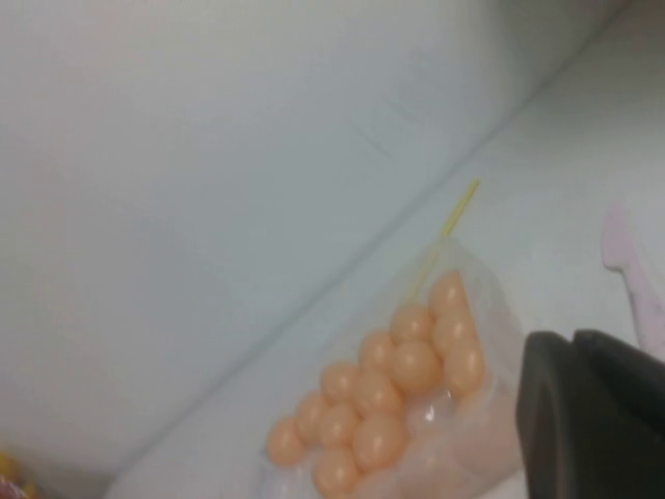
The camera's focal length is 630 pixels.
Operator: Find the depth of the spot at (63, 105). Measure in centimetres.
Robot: about 70 cm
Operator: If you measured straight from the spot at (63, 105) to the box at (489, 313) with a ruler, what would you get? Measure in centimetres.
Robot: about 52 cm
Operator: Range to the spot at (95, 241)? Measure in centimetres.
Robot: about 80 cm
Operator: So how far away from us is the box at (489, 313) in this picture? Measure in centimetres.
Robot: about 44 cm
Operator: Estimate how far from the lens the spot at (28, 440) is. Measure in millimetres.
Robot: about 1012 mm
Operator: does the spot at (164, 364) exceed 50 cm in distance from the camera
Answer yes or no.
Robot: yes
